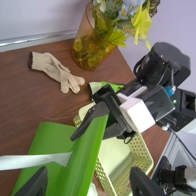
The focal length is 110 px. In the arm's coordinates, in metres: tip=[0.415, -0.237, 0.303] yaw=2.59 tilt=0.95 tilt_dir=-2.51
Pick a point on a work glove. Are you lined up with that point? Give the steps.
Work glove: at (56, 71)
Spot straight below the gripper: (44, 157)
Offset right in the image ≈ 0.004 m
Offset up in the image ≈ 0.275 m
Image right, in the arm's axes = (cos(yaw), sin(yaw)) = (cos(2.59), sin(2.59)) = (-0.852, 0.524)
Image up, in the arm's axes = (-sin(yaw), cos(yaw)) = (-0.524, -0.852)
Move = offset right × image right + offset up × image up = 0.004 × (-0.852, 0.524) + 0.275 × (-0.524, -0.852) = (-0.148, -0.232) m
Goal = tip + move = (0.415, -0.237) + (-0.148, -0.232) = (0.267, -0.469) m
Length of the move = √((-0.148)² + (-0.232)²) = 0.275 m
Lined up (within 0.02 m)? 0.275 ≥ 0.02, so no
